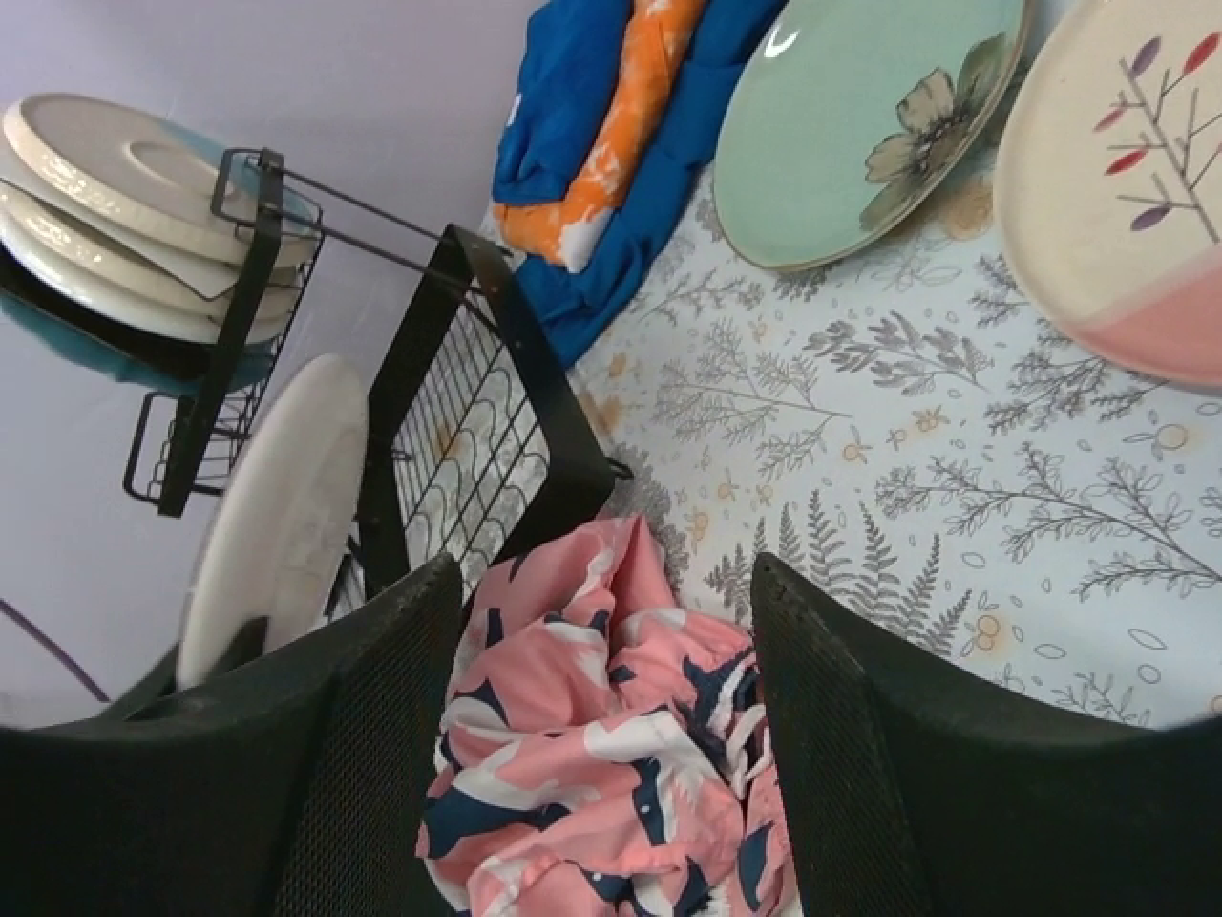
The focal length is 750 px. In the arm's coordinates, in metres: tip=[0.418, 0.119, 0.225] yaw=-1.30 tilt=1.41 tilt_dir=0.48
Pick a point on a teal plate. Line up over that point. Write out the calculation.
Teal plate: pixel (863, 96)
Where the gripper would land: (1077, 671)
Offset right in the picture ≈ -0.027 m
Offset up in the picture ≈ 0.305 m
Picture right, in the arm's axes = (cos(yaw), sin(yaw)) = (cos(-1.30), sin(-1.30)) = (0.267, -0.964)
Picture up, in the arm's axes = (-sin(yaw), cos(yaw)) = (0.964, 0.267)
Move = offset right × picture right + offset up × picture up = -0.027 × (0.267, -0.964) + 0.305 × (0.964, 0.267) = (0.287, 0.107) m
New position = tip + move = (0.418, 0.119) + (0.287, 0.107) = (0.705, 0.226) m
Distance to move = √(0.287² + 0.107²) = 0.306 m
Lined up before moving (within 0.02 m)? 0.306 ≥ 0.02, so no
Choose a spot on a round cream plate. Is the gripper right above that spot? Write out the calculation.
Round cream plate: pixel (277, 535)
Where the gripper would land: (1077, 671)
Offset right in the picture ≈ -0.210 m
Offset up in the picture ≈ 0.061 m
Picture right, in the arm's axes = (cos(yaw), sin(yaw)) = (cos(-1.30), sin(-1.30)) = (0.267, -0.964)
Picture up, in the arm's axes = (-sin(yaw), cos(yaw)) = (0.964, 0.267)
Move = offset right × picture right + offset up × picture up = -0.210 × (0.267, -0.964) + 0.061 × (0.964, 0.267) = (0.003, 0.219) m
New position = tip + move = (0.418, 0.119) + (0.003, 0.219) = (0.421, 0.338) m
Distance to move = √(0.003² + 0.219²) = 0.219 m
Lined up (within 0.02 m)? 0.219 ≥ 0.02, so no
